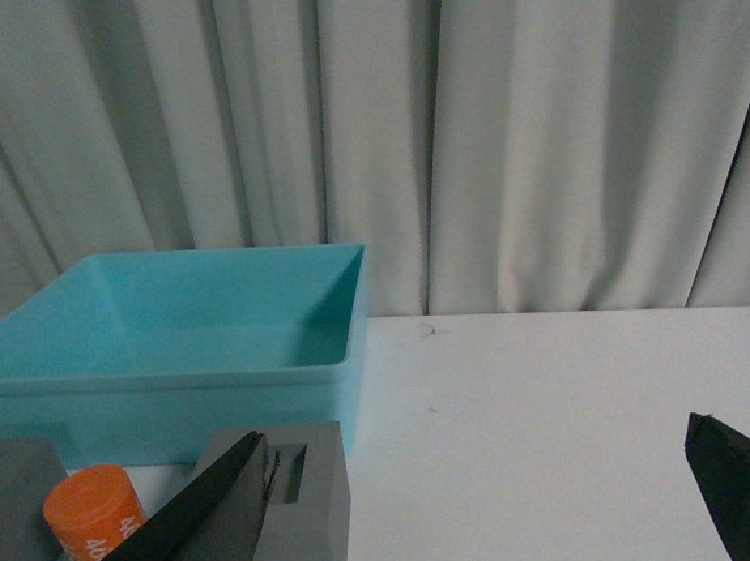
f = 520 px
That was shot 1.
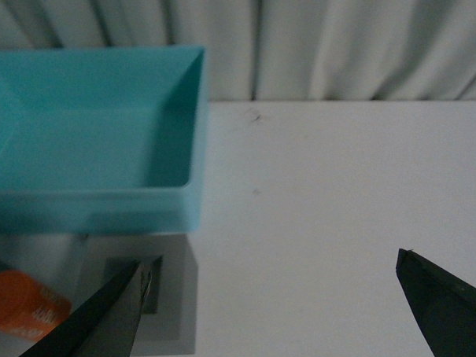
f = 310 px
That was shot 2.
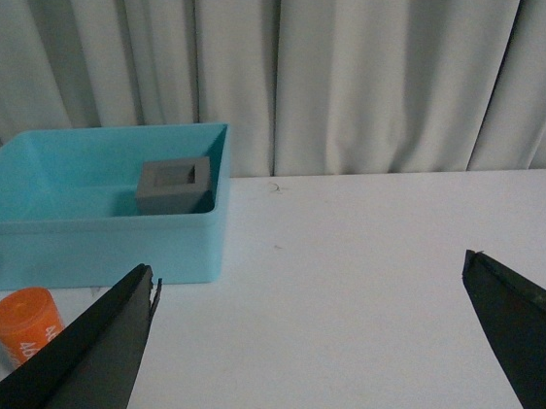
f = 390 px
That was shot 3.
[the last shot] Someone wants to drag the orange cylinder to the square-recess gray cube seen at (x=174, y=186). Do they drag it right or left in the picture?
right
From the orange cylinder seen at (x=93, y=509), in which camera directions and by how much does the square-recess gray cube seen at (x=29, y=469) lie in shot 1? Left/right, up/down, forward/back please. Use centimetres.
left: 6.2 centimetres, up: 1.4 centimetres and forward: 3.4 centimetres
